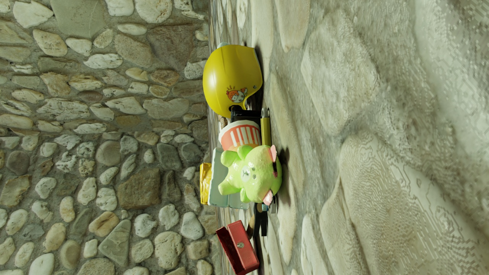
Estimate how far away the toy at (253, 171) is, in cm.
84.3
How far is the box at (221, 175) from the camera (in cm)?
114.0
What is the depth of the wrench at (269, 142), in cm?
90.7
